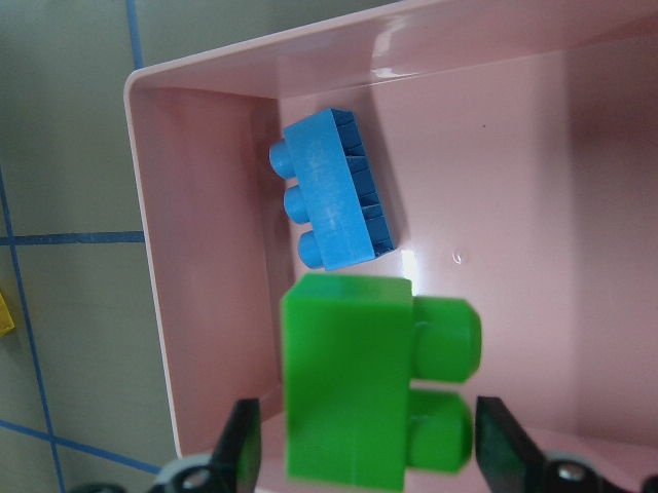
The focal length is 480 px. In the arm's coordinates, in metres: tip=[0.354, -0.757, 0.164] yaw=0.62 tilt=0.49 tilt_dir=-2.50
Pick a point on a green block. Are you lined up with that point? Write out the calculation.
Green block: at (355, 329)
Going straight down, the gripper lands at: (366, 418)
Error right in the picture ~ 0.004 m
Error up in the picture ~ 0.035 m
Picture right, in the arm's axes = (cos(yaw), sin(yaw)) = (cos(0.62), sin(0.62)) = (0.814, 0.581)
Picture up, in the arm's axes = (-sin(yaw), cos(yaw)) = (-0.581, 0.814)
Move = error right * picture right + error up * picture up = 0.004 * (0.814, 0.581) + 0.035 * (-0.581, 0.814) = (-0.017, 0.031) m
Goal = tip + move = (0.354, -0.757) + (-0.017, 0.031) = (0.337, -0.726) m
Distance to move = sqrt((-0.017)**2 + 0.031**2) = 0.035 m
Lined up (within 0.02 m)? 0.035 >= 0.02, so no
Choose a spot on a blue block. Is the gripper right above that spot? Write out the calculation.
Blue block: at (321, 151)
Going straight down, the gripper lands at: (366, 418)
Error right in the picture ~ -0.081 m
Error up in the picture ~ 0.100 m
Picture right, in the arm's axes = (cos(yaw), sin(yaw)) = (cos(0.62), sin(0.62)) = (0.814, 0.581)
Picture up, in the arm's axes = (-sin(yaw), cos(yaw)) = (-0.581, 0.814)
Move = error right * picture right + error up * picture up = -0.081 * (0.814, 0.581) + 0.100 * (-0.581, 0.814) = (-0.124, 0.034) m
Goal = tip + move = (0.354, -0.757) + (-0.124, 0.034) = (0.230, -0.723) m
Distance to move = sqrt((-0.124)**2 + 0.034**2) = 0.129 m
Lined up (within 0.02 m)? 0.129 >= 0.02, so no
